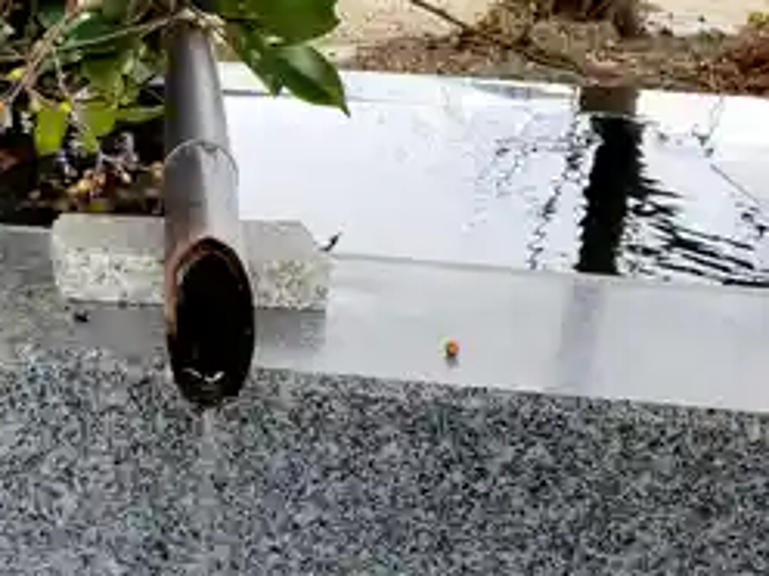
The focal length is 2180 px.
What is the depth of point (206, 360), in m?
1.478
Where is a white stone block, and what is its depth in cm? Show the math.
Location: (141, 261)
Edges: (51, 255), (327, 270)
Size in pixels = √((327 − 51)² + (270 − 255)²) = 276 px
Actual size ≈ 20.4 cm
Distance = focal length × actual size / size in pixels = 2180 × 20.4 / 276 = 161.1 cm
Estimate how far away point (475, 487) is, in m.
1.514
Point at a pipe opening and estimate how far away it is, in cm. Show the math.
Location: (209, 323)
Edges: (209, 240), (209, 407)
Size in pixels = 407 − 240 = 167 px
Actual size ≈ 11.2 cm
Distance = focal length × actual size / size in pixels = 2180 × 11.2 / 167 = 146.2 cm
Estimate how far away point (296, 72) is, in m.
1.929
